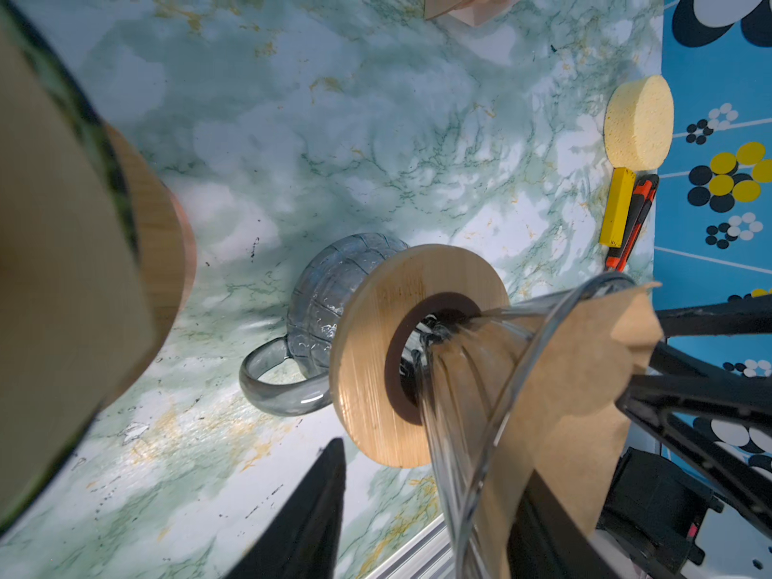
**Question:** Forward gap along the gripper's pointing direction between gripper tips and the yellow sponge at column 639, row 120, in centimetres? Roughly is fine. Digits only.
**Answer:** 33

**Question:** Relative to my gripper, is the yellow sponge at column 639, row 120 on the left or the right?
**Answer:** right

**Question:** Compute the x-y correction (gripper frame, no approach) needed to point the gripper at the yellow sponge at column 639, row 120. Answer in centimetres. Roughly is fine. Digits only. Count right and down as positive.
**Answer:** (25, -6)

